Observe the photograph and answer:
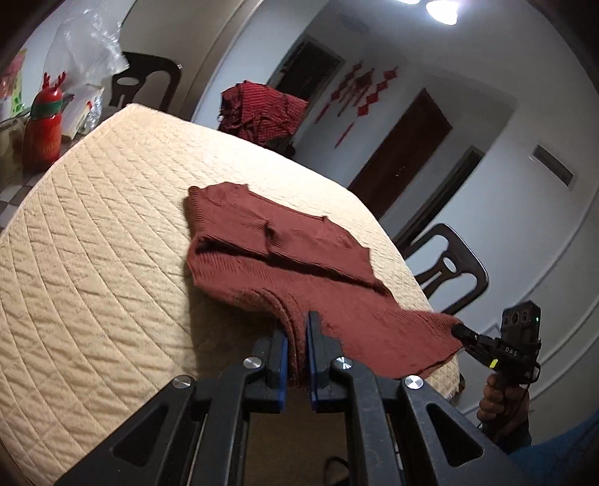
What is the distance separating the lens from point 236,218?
28.8cm

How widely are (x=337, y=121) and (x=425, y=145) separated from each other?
1.281 m

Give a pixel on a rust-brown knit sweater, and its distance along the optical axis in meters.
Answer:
[285, 254], 0.267 meters

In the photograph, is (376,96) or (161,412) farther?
(376,96)

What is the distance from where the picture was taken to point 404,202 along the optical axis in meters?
3.012

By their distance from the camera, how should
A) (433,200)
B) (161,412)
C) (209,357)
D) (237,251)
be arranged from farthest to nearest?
1. (433,200)
2. (237,251)
3. (209,357)
4. (161,412)

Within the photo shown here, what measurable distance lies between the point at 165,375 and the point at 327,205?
1.774ft

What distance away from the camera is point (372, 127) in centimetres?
236.3

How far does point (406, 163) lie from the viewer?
265.4 cm

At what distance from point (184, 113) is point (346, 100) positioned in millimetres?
2685

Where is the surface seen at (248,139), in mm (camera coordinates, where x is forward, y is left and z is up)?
(1095, 256, 621)

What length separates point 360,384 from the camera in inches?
2.53

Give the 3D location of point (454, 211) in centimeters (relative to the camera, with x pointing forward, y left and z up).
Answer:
(137.0, -116.6, 32.4)

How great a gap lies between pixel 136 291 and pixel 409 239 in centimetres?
341.6

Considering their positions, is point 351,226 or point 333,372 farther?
point 351,226

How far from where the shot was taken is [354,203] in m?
0.761

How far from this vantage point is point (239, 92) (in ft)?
3.070

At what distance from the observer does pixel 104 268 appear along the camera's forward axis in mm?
156

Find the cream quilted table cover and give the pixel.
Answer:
(94, 232)
